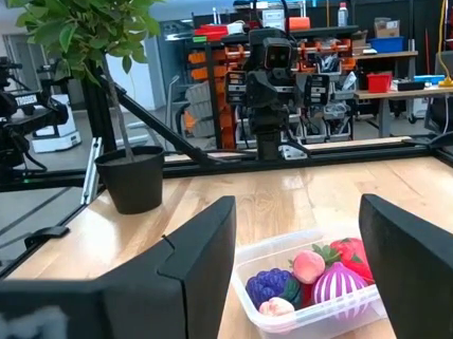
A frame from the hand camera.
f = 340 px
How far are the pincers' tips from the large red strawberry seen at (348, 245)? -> Something like 0.270 meters.
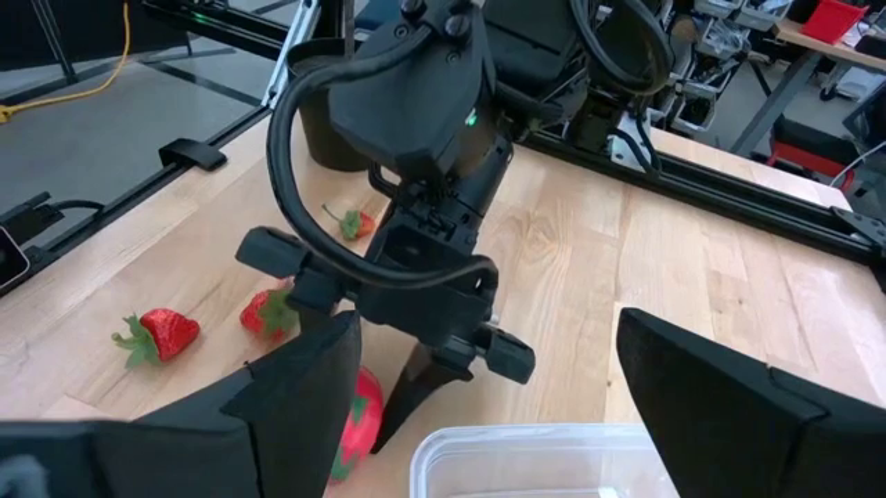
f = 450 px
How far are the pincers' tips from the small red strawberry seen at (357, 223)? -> Something like 0.299 meters.
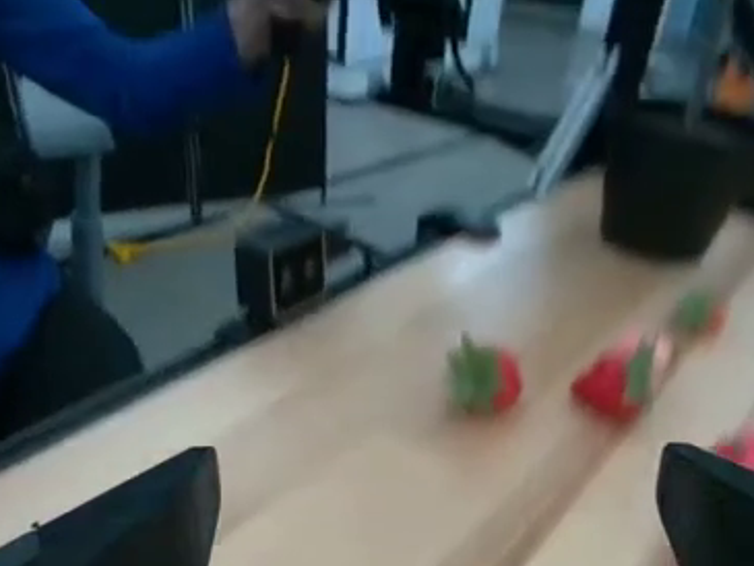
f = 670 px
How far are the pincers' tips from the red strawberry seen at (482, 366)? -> Something like 0.208 meters.
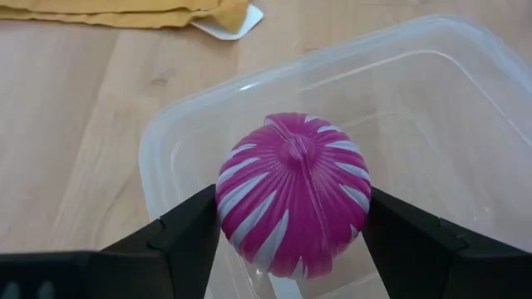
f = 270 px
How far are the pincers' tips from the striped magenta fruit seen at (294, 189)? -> Something like 0.030 meters.
